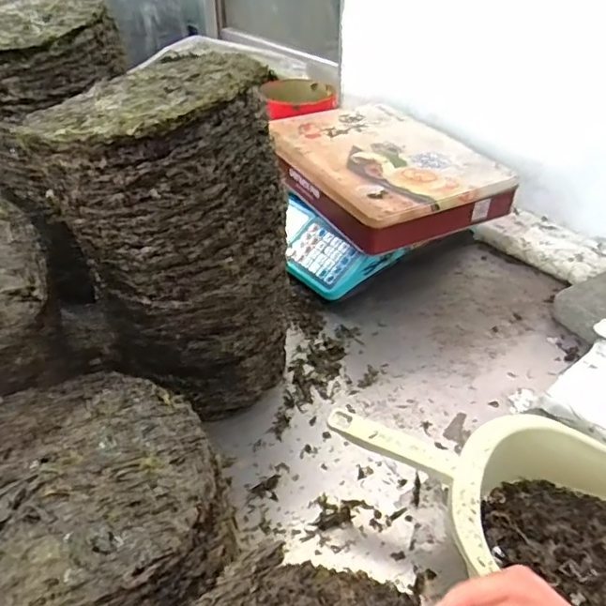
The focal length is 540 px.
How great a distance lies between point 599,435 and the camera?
0.623m

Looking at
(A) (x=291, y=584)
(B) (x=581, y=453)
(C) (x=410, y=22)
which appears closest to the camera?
(A) (x=291, y=584)

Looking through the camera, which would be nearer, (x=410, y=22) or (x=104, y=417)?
(x=104, y=417)

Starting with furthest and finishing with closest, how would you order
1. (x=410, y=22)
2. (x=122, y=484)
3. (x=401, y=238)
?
(x=410, y=22)
(x=401, y=238)
(x=122, y=484)

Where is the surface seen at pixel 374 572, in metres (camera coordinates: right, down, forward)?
(0.068, 0.255, 0.513)

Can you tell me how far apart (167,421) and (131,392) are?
46 millimetres

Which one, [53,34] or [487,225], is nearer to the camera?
[53,34]

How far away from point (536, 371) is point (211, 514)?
0.533 metres

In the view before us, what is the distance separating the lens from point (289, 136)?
3.144 ft

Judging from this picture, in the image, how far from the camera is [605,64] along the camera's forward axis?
830 millimetres

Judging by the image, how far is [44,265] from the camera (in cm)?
46.7

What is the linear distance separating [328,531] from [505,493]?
193 millimetres

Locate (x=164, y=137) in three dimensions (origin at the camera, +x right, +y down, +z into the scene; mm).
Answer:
(-102, -122, 398)

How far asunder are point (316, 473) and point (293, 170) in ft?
1.617

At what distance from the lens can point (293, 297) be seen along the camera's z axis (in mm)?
865

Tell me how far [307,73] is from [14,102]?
0.952 meters

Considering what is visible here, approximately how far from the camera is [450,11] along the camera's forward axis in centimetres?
112.4

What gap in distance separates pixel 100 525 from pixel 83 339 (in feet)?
1.457

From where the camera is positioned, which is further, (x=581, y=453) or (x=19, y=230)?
(x=581, y=453)

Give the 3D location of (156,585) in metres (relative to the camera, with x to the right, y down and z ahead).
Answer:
(-0.090, 0.173, 0.332)

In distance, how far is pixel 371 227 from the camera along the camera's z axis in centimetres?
74.4

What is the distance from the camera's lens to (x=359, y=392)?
70.4 cm

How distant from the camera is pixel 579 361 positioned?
0.734 m
